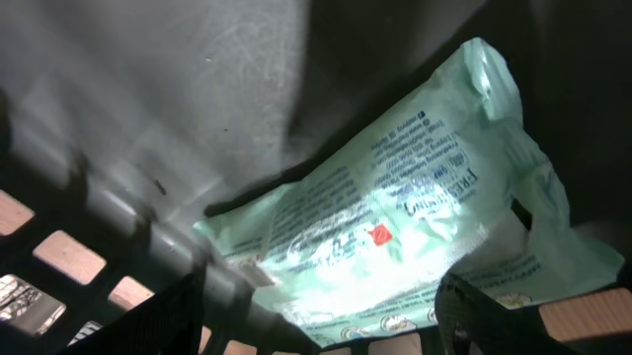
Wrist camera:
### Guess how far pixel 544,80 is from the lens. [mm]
That's 85 mm.

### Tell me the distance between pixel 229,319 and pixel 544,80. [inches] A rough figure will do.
roughly 7 in

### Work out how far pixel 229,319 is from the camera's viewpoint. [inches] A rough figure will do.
The camera is 7 in from pixel 229,319.

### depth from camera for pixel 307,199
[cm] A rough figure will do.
Close to 11 cm.

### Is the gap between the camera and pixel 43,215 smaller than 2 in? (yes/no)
no

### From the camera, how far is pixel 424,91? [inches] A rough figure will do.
Its depth is about 3 in.

